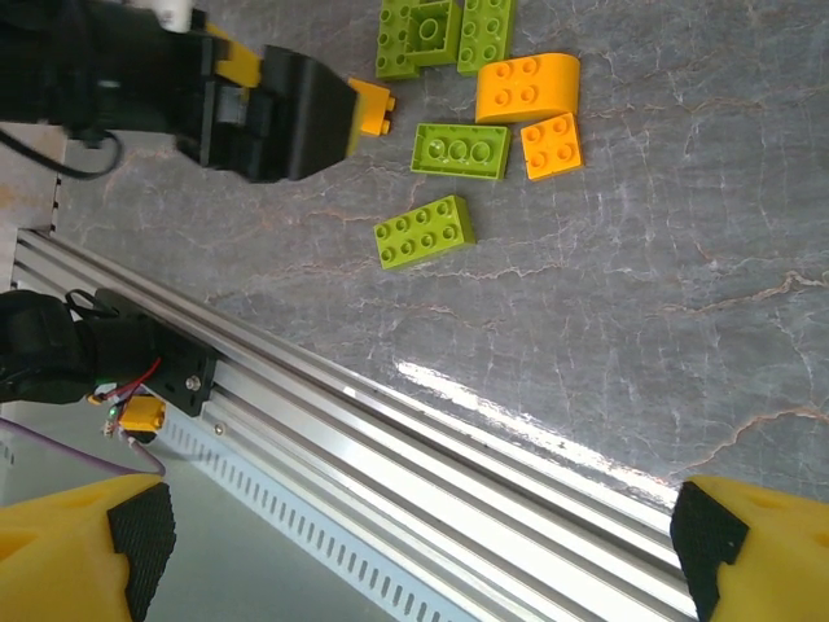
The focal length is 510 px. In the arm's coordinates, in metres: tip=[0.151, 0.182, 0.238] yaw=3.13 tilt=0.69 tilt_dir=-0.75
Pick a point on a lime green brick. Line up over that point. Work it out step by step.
Lime green brick: at (433, 230)
Spot straight below the gripper: (630, 365)
Gap right in the image ≈ -0.116 m
Gap up in the image ≈ 0.083 m
Image right, in the arm's axes = (cos(yaw), sin(yaw)) = (cos(3.13), sin(3.13)) = (-1.000, 0.012)
Image up, in the arm's axes = (-sin(yaw), cos(yaw)) = (-0.012, -1.000)
Move = gap right × image right + gap up × image up = -0.116 × (-1.000, 0.012) + 0.083 × (-0.012, -1.000) = (0.115, -0.084) m
New position = tip + move = (0.151, 0.182) + (0.115, -0.084) = (0.266, 0.098) m
Length of the move = √(0.115² + (-0.084)²) = 0.142 m
Lined up already (within 0.02 m)? 0.142 ≥ 0.02, so no
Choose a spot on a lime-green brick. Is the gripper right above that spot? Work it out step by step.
Lime-green brick: at (476, 38)
Spot straight below the gripper: (630, 365)
Gap right in the image ≈ -0.089 m
Gap up in the image ≈ 0.204 m
Image right, in the arm's axes = (cos(yaw), sin(yaw)) = (cos(3.13), sin(3.13)) = (-1.000, 0.012)
Image up, in the arm's axes = (-sin(yaw), cos(yaw)) = (-0.012, -1.000)
Move = gap right × image right + gap up × image up = -0.089 × (-1.000, 0.012) + 0.204 × (-0.012, -1.000) = (0.087, -0.205) m
New position = tip + move = (0.151, 0.182) + (0.087, -0.205) = (0.238, -0.023) m
Length of the move = √(0.087² + (-0.205)²) = 0.223 m
Lined up (within 0.02 m)? 0.223 ≥ 0.02, so no
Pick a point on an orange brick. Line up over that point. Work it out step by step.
Orange brick: at (551, 141)
Spot straight below the gripper: (630, 365)
Gap right in the image ≈ -0.042 m
Gap up in the image ≈ 0.131 m
Image right, in the arm's axes = (cos(yaw), sin(yaw)) = (cos(3.13), sin(3.13)) = (-1.000, 0.012)
Image up, in the arm's axes = (-sin(yaw), cos(yaw)) = (-0.012, -1.000)
Move = gap right × image right + gap up × image up = -0.042 × (-1.000, 0.012) + 0.131 × (-0.012, -1.000) = (0.040, -0.132) m
New position = tip + move = (0.151, 0.182) + (0.040, -0.132) = (0.191, 0.050) m
Length of the move = √(0.040² + (-0.132)²) = 0.138 m
Lined up already (within 0.02 m)? 0.138 ≥ 0.02, so no
